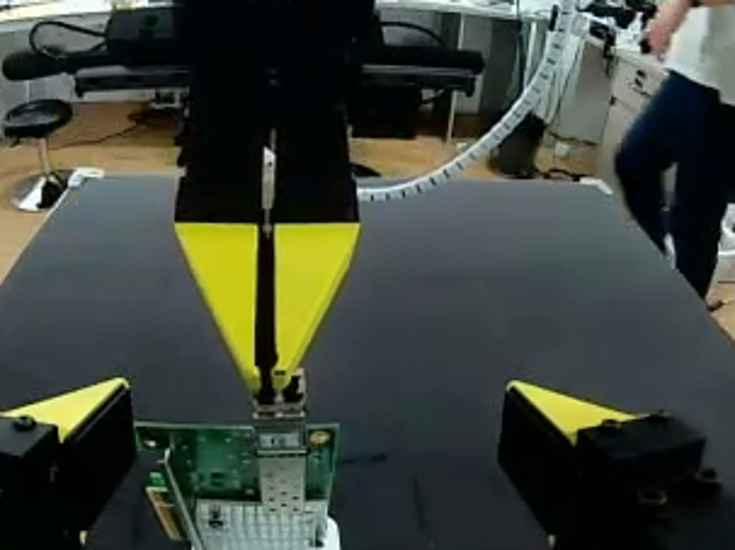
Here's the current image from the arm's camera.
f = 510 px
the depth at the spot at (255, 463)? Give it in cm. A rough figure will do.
~16cm
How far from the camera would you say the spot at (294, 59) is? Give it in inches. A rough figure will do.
~6in
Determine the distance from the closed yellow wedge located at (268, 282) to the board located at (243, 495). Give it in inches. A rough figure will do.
~4in
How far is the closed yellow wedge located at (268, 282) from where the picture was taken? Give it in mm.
~123mm
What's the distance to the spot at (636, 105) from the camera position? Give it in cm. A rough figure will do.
~168cm
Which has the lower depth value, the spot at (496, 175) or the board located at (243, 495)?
the board located at (243, 495)
